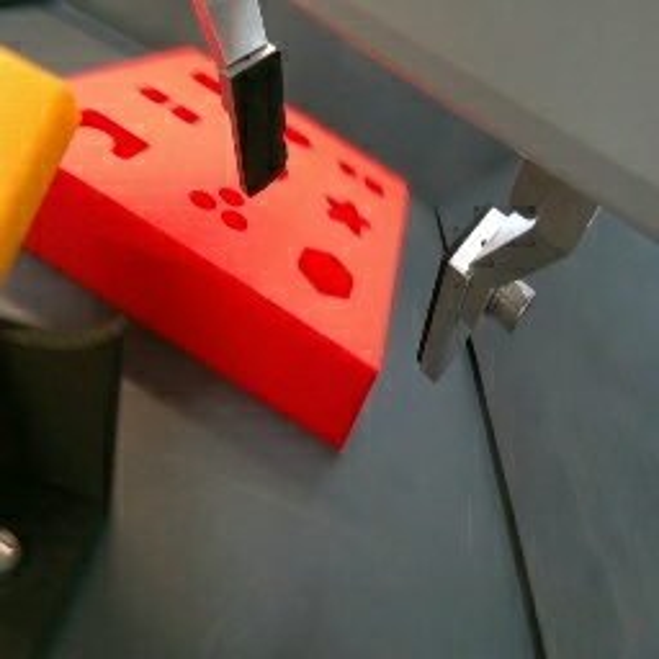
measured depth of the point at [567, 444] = 249 millimetres.
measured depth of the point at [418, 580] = 199 millimetres.
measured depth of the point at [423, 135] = 496 millimetres.
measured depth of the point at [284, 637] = 160 millimetres.
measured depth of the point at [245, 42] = 137 millimetres.
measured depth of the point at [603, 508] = 217 millimetres.
